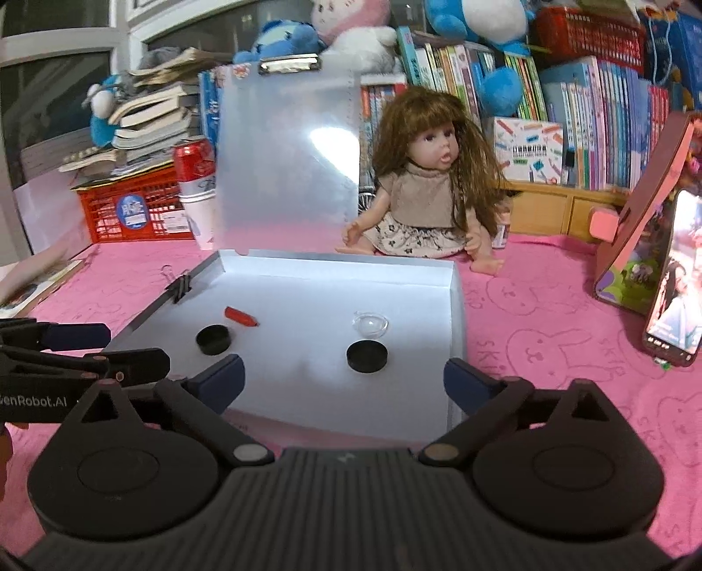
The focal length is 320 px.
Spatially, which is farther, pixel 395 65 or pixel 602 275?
pixel 395 65

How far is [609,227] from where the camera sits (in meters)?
0.301

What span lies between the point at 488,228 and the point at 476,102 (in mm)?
223

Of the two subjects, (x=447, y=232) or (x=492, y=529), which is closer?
(x=492, y=529)

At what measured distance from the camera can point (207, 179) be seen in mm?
458

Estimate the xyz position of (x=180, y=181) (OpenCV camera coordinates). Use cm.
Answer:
(-25.8, -15.3, 44.7)

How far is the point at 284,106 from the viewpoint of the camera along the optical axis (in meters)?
0.451

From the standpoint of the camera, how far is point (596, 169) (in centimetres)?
40.4

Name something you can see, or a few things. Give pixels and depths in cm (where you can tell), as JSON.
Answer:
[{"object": "clear dome", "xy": [370, 325]}, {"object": "doll", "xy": [428, 193], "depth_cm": 40.6}]

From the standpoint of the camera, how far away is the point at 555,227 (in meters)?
0.447

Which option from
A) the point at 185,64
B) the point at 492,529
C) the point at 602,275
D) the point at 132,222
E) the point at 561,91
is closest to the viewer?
the point at 492,529

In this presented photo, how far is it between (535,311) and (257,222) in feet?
1.287

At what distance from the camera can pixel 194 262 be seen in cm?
47.3

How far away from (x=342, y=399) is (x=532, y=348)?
0.180 meters

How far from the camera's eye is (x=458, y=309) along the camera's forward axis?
0.283 metres

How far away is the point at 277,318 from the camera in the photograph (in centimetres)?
32.5

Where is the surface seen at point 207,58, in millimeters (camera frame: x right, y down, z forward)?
(-239, -379, 430)

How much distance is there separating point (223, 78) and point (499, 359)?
552 mm
